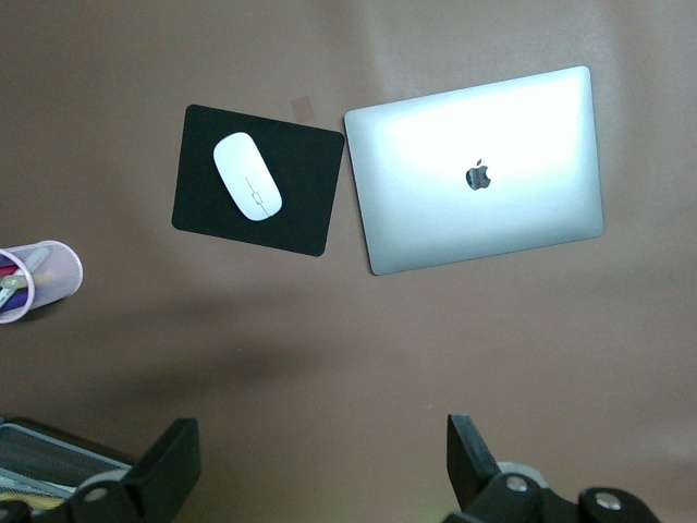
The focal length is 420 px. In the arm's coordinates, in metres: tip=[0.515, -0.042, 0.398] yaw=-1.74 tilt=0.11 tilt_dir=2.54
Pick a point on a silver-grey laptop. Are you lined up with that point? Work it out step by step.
Silver-grey laptop: at (480, 171)
Going straight down, the gripper lands at: (358, 256)
Offset right in the picture ≈ 0.156 m
Offset up in the picture ≈ 0.107 m
Picture right, in the arm's axes = (cos(yaw), sin(yaw)) = (cos(-1.74), sin(-1.74)) = (-0.168, -0.986)
Picture up, in the arm's axes = (-sin(yaw), cos(yaw)) = (0.986, -0.168)
Move = offset right * picture right + offset up * picture up = 0.156 * (-0.168, -0.986) + 0.107 * (0.986, -0.168) = (0.079, -0.172) m
New position = tip + move = (0.515, -0.042) + (0.079, -0.172) = (0.594, -0.214) m
Length of the move = sqrt(0.079^2 + (-0.172)^2) = 0.189 m
Lined up (within 0.02 m)? 0.189 >= 0.02, so no
